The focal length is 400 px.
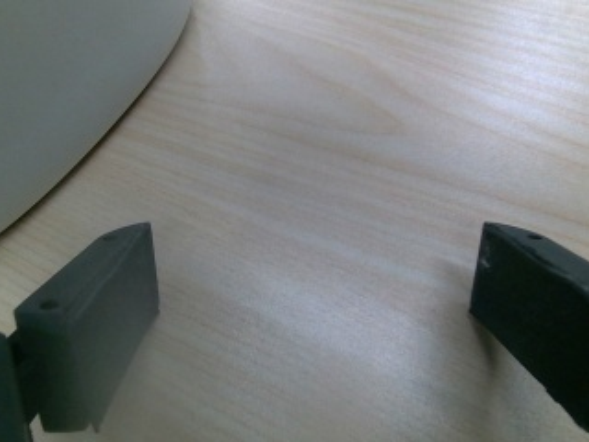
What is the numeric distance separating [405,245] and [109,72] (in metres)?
0.111

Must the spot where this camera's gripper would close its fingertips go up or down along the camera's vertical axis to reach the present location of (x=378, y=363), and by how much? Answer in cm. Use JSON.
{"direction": "down", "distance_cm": 3.1}

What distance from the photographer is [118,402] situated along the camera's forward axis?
4.07 inches

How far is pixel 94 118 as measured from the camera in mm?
133

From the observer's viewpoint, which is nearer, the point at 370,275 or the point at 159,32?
the point at 370,275

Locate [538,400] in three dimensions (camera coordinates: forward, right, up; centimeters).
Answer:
(10.3, 6.2, -4.6)

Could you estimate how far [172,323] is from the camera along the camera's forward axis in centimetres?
11.1

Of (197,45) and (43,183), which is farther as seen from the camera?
(197,45)

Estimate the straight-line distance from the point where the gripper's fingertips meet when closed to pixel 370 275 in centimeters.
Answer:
2.0

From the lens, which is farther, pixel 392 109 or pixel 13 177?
pixel 392 109

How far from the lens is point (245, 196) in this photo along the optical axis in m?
0.126

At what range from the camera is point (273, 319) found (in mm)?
112

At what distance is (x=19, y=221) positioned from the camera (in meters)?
0.126

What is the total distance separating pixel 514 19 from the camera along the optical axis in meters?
0.164

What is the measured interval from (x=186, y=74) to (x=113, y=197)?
54 millimetres

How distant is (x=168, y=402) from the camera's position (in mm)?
103

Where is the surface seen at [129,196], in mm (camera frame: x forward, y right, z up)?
(127, -53, 8)

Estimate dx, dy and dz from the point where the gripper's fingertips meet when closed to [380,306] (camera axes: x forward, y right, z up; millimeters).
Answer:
(0, 19, -18)

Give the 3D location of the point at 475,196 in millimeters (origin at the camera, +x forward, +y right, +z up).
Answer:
(127, 57, 8)

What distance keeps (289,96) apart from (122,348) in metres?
0.101

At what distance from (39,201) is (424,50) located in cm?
14.8

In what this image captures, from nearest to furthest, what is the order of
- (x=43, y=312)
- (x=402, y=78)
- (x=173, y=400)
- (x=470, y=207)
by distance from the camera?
(x=43, y=312) → (x=173, y=400) → (x=470, y=207) → (x=402, y=78)

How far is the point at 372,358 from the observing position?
0.352 feet

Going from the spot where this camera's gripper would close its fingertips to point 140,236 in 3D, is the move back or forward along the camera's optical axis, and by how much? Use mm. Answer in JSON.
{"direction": "back", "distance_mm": 27}

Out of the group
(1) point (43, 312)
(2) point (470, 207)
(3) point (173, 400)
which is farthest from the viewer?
(2) point (470, 207)

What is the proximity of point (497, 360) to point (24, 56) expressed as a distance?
0.151 meters

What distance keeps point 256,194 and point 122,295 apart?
2.31 inches
